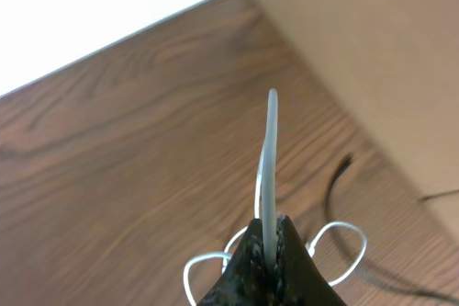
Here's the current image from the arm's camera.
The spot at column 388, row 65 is 10.9 centimetres above the table.
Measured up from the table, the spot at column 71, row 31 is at 5.2 centimetres.
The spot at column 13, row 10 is 10.2 centimetres above the table.
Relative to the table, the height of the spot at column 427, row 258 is 0.0 centimetres.
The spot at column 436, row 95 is 12.8 centimetres above the table.
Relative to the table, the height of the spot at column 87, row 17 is 6.0 centimetres.
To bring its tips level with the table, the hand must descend 26.0 centimetres.
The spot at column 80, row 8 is 7.6 centimetres above the table.
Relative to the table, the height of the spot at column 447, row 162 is 8.2 centimetres.
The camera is 36.1 centimetres above the table.
